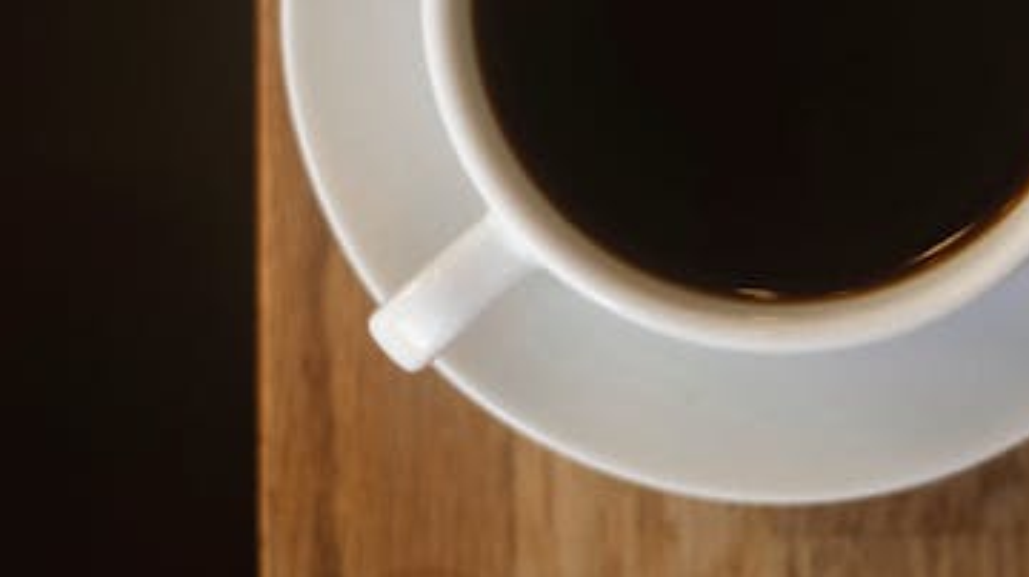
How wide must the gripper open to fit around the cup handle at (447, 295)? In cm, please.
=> 1.0
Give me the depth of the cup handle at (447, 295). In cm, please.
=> 40.2
